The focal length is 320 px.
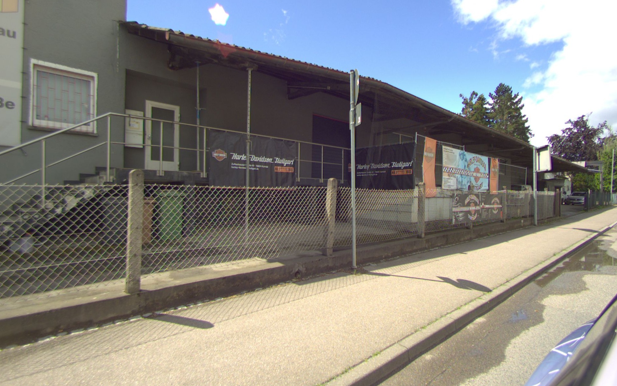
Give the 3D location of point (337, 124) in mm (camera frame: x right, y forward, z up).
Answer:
(1255, 13753, 2813)

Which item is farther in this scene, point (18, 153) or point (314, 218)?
point (314, 218)

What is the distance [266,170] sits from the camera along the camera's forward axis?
29.1 ft

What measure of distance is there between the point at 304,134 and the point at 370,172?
3116mm

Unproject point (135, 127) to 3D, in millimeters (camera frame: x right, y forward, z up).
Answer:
(-4591, 8484, 1669)

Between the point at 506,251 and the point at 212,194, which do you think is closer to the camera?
the point at 506,251

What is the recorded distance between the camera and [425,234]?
8758 mm

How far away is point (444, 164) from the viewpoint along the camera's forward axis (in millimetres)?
10793

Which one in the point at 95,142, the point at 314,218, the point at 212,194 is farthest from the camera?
the point at 314,218

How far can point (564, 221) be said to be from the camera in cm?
1599

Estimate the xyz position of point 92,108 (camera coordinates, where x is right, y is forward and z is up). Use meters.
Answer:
(-5.15, 7.58, 1.93)

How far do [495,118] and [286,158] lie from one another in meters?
81.1

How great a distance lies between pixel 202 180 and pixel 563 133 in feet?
266

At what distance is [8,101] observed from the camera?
649 centimetres

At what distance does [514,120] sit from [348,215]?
65306 millimetres

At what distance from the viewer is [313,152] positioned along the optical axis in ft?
42.0

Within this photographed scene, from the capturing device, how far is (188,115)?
31.4 ft

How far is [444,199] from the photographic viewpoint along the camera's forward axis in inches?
422

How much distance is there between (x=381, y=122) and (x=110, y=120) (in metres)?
11.8

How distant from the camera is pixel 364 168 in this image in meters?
10.4

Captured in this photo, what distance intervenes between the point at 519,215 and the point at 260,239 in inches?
507

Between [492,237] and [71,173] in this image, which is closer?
[71,173]

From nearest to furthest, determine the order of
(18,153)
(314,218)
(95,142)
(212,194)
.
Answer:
(18,153)
(95,142)
(212,194)
(314,218)
